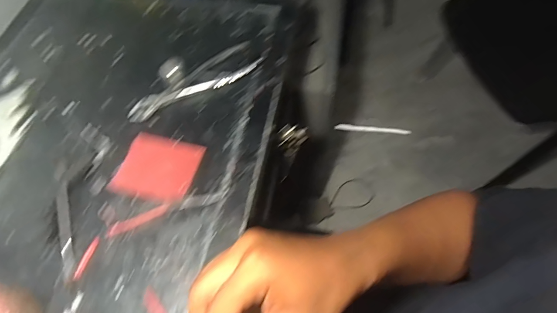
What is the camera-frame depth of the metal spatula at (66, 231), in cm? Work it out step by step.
Edges: (60, 183), (70, 281)
Actual size across the line of sight: about 11.7 cm
Size in pixels = sqrt((70 - 60)^2 + (281 - 183)^2) = 99 px
Focal length: about 350 px
Depth = focal length * actual size / size in pixels = 350 * 11.7 / 99 = 41.4 cm
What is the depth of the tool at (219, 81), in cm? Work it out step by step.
Edges: (127, 117), (267, 56)
Actual size across the line of sight: about 22.7 cm
Size in pixels = sqrt((267 - 127)^2 + (117 - 56)^2) = 153 px
Depth = focal length * actual size / size in pixels = 350 * 22.7 / 153 = 51.9 cm
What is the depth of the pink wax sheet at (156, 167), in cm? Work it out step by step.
Edges: (107, 187), (206, 148)
Actual size across the line of sight: about 13.8 cm
Size in pixels = sqrt((206 - 107)^2 + (187 - 148)^2) = 106 px
Depth = focal length * actual size / size in pixels = 350 * 13.8 / 106 = 45.6 cm
